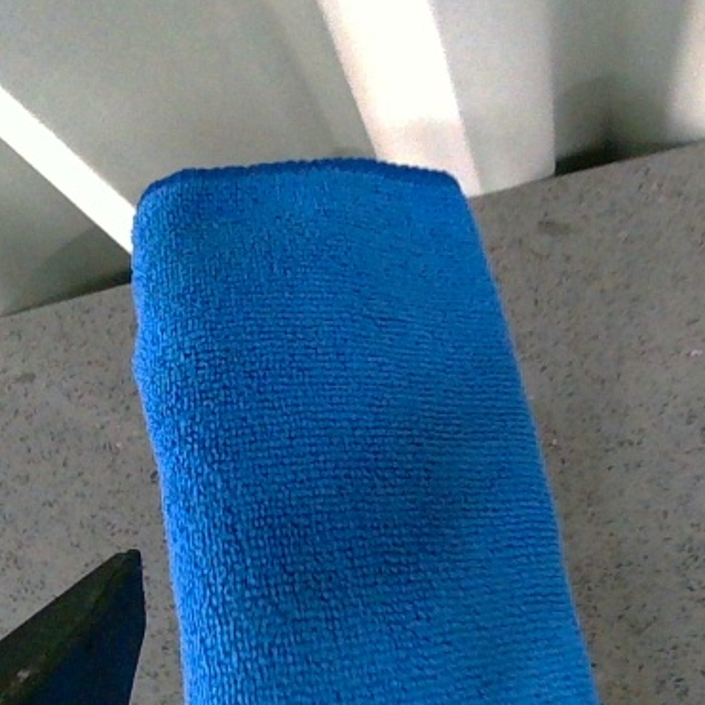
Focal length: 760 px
The gap between the jaw tips and the blue towel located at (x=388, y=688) is about 7.0 centimetres.
